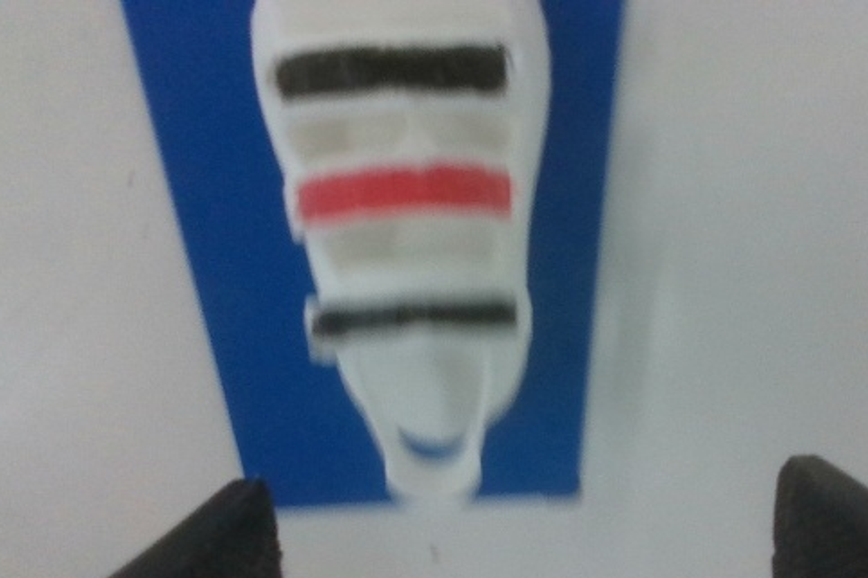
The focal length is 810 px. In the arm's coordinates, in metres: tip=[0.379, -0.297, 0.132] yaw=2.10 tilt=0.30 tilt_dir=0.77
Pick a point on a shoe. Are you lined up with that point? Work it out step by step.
Shoe: pixel (406, 234)
Spot straight below the gripper: (503, 260)
Offset right in the image ≈ -0.020 m
Offset up in the image ≈ 0.008 m
Image right, in the arm's axes = (cos(yaw), sin(yaw)) = (cos(2.10), sin(2.10)) = (-0.505, 0.863)
Image up, in the arm's axes = (-sin(yaw), cos(yaw)) = (-0.863, -0.505)
Move = offset right × image right + offset up × image up = -0.020 × (-0.505, 0.863) + 0.008 × (-0.863, -0.505) = (0.003, -0.021) m
Target = tip + move = (0.379, -0.297) + (0.003, -0.021) = (0.382, -0.318) m
Length of the move = √(0.003² + (-0.021)²) = 0.021 m
Lined up (within 0.02 m)? 0.021 ≥ 0.02, so no
